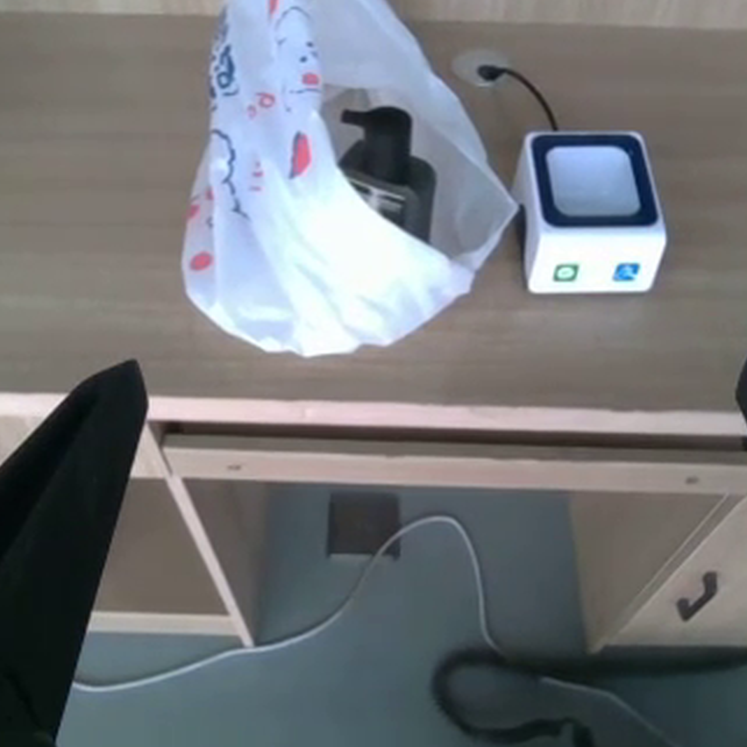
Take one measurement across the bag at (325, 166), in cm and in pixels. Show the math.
Actual size ≈ 21.3 cm
Edge pixels: (206, 151), (506, 191)
Size in the image = sqrt((506 - 206)^2 + (191 - 151)^2) = 303 px
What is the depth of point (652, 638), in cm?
103.9
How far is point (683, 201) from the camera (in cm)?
63.2
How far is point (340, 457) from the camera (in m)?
0.600
